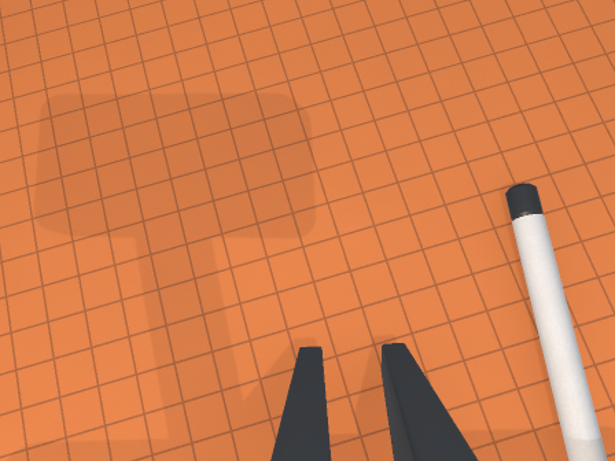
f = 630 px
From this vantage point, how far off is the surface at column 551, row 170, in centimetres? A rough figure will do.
17 cm
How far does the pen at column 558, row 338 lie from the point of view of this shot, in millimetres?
147 mm
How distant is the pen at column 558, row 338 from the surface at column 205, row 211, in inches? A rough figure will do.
4 in
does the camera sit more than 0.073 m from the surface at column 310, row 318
yes
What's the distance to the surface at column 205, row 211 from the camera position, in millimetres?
168 mm
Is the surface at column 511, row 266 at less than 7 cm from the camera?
no
